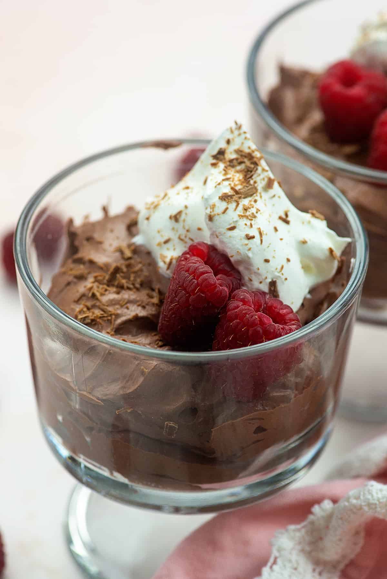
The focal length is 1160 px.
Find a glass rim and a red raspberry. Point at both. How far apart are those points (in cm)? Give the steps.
Glass rim: at (191, 355), depth: about 26.0 cm
Red raspberry: at (252, 331), depth: about 26.6 cm
Gap in the image plane: about 1.5 cm
Depth gap = 26.6 - 26.0 = 0.6 cm
Straight-line distance = sqrt(gap in the image plane^2 + depth gap^2) = sqrt(1.5^2 + 0.6^2) = 1.6 cm
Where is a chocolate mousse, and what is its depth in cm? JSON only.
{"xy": [161, 392], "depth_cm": 26.7}
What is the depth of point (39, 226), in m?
0.305
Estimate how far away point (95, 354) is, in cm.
26.8
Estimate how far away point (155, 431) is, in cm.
27.2
